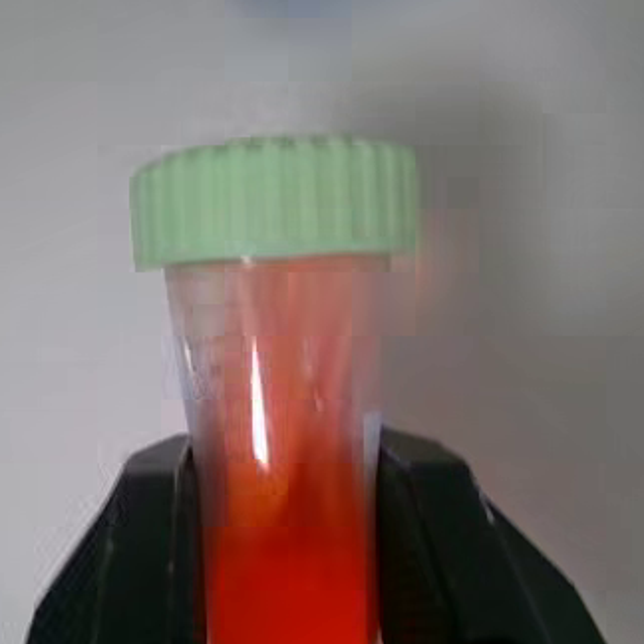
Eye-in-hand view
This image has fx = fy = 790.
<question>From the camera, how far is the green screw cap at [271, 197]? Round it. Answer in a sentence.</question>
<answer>The z-distance from the camera to the green screw cap at [271, 197] is 8 cm.</answer>
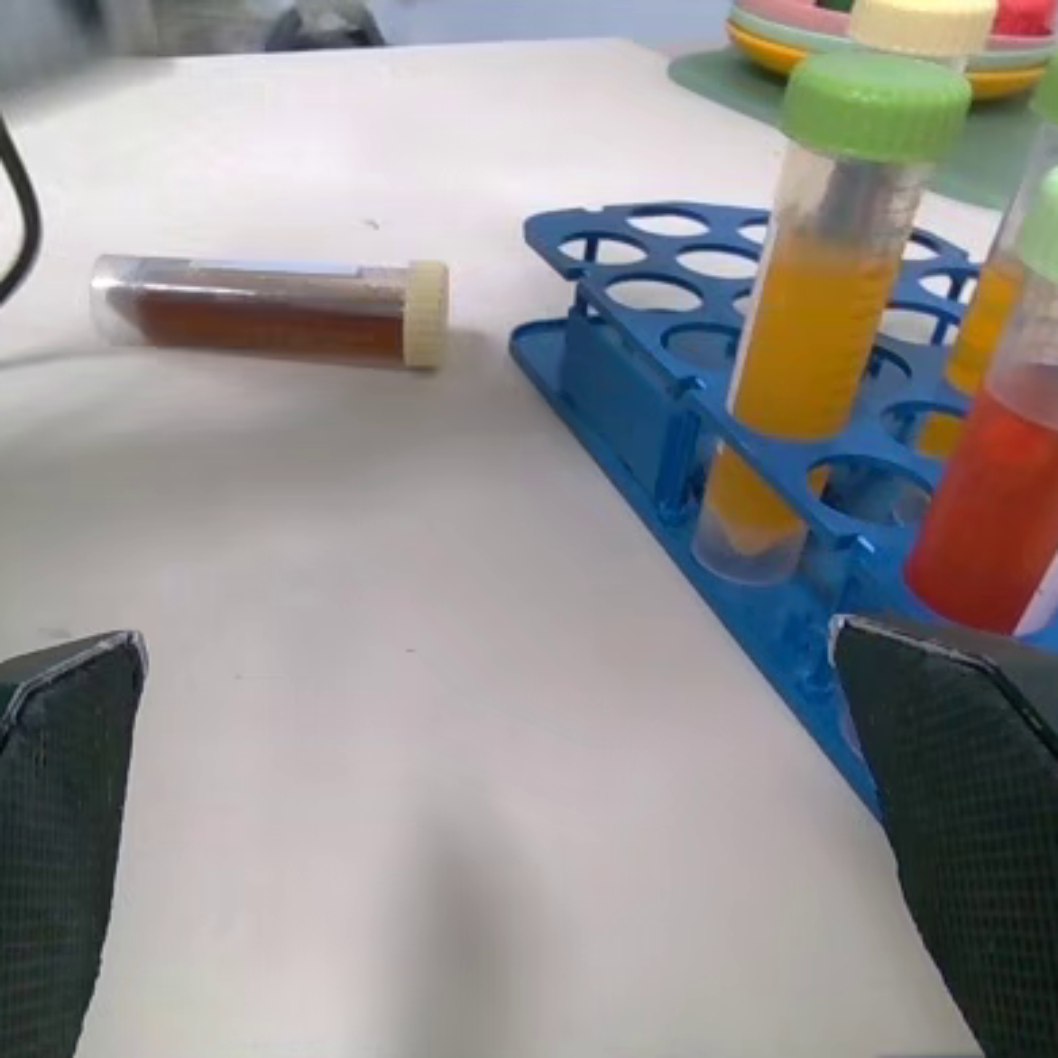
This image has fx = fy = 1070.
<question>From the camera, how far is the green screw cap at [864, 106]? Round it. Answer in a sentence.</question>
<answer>The z-distance from the camera to the green screw cap at [864, 106] is 19 cm.</answer>
